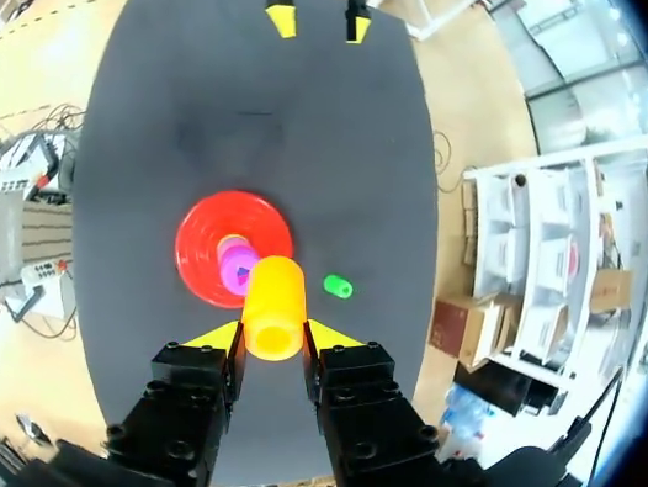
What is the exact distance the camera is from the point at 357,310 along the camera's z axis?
446mm

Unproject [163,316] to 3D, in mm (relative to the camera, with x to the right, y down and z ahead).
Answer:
(-240, 116, 333)

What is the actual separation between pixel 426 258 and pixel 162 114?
53.9 cm

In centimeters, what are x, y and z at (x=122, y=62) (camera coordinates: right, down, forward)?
(-33.6, -31.9, 26.6)

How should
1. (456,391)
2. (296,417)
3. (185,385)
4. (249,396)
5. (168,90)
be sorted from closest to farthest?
(185,385), (168,90), (249,396), (296,417), (456,391)

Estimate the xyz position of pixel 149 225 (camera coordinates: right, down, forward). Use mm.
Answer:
(-252, -25, 319)

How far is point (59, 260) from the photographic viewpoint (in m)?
0.377

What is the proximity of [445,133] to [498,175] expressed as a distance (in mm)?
467

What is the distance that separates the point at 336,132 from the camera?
41.1 cm

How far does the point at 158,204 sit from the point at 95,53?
55.09 inches

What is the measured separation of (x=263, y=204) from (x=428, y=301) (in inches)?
14.96

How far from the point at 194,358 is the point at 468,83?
2305mm

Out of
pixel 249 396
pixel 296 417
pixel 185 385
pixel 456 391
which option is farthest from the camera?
pixel 456 391

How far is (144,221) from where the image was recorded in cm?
31.5

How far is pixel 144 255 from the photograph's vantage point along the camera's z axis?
31.8 cm

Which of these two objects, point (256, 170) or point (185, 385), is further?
point (256, 170)

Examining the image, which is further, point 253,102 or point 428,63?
point 428,63

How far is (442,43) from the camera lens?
1448 millimetres

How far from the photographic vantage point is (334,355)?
9.0 cm

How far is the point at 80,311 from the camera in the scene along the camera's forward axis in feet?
0.901

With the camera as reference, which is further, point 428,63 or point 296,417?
point 428,63

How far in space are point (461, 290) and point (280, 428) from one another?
155.9 centimetres

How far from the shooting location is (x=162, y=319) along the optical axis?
0.332m
